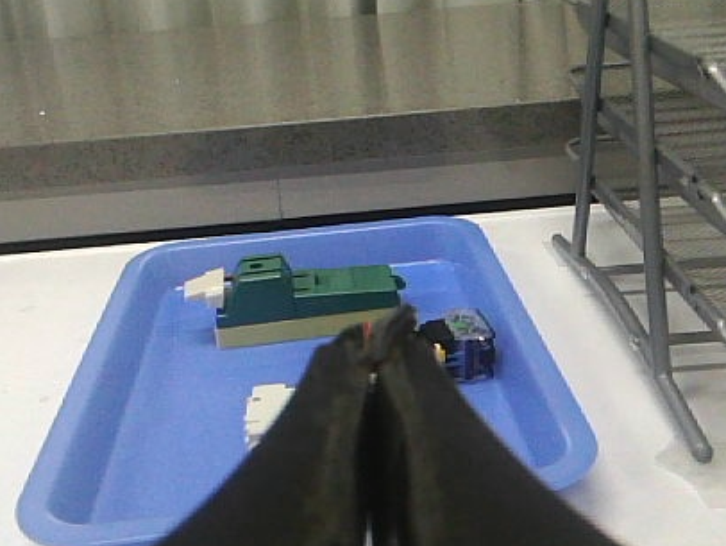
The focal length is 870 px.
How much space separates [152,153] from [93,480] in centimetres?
34.1

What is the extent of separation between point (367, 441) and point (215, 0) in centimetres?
125.1

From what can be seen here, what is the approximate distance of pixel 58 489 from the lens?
41.3 centimetres

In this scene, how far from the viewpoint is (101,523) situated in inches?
16.64

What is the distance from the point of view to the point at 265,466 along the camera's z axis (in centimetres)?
8.7

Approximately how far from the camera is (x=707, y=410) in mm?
474

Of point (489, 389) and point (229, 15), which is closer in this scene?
point (489, 389)

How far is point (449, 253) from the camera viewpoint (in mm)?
650

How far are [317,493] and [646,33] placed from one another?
41.5cm

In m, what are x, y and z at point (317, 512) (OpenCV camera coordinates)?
(-0.004, 0.021, 0.078)

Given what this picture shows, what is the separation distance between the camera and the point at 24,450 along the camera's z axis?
0.49 meters

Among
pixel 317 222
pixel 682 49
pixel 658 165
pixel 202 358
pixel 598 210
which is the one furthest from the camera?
pixel 317 222

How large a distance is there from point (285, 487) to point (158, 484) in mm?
388

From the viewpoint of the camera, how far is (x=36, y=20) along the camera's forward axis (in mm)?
1254

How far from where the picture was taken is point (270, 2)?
1248 mm

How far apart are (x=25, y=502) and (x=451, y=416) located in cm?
35.4

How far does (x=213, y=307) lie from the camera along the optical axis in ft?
1.83

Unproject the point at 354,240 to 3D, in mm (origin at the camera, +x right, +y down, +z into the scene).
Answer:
(-6, -24, 657)

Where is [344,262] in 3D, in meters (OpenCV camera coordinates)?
(-0.014, -0.008, 0.660)

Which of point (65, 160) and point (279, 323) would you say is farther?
point (65, 160)

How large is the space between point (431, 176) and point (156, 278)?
24.7 centimetres

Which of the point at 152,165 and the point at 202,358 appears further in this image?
the point at 152,165

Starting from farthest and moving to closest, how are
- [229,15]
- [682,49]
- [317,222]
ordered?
1. [229,15]
2. [317,222]
3. [682,49]
